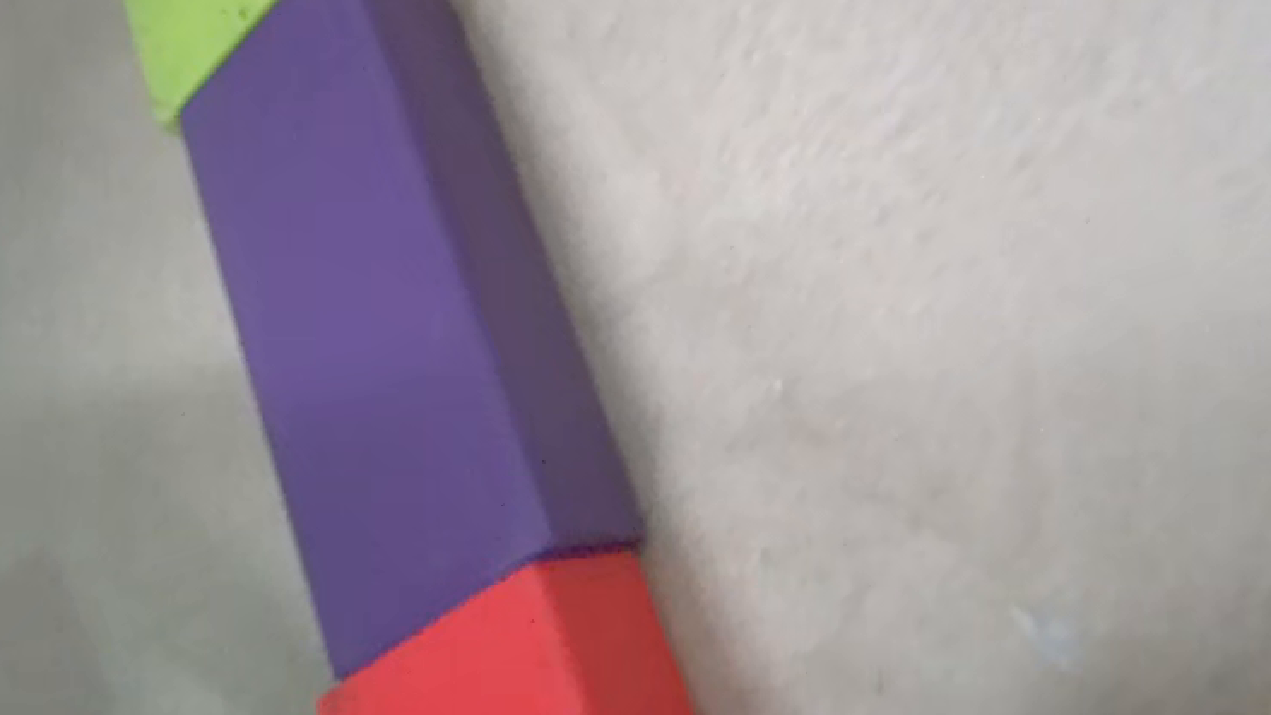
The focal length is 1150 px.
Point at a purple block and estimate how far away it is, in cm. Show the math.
Position in the image: (431, 411)
Opposite edges: (272, 7), (486, 586)
Span in the image = sqrt((486 - 272)^2 + (586 - 7)^2) = 617 px
Actual span ≈ 5.9 cm
Distance = focal length * actual span / span in the image = 1150 * 5.9 / 617 = 11.0 cm
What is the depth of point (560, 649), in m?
0.092
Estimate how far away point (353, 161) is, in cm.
10.9
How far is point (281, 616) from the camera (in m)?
0.133
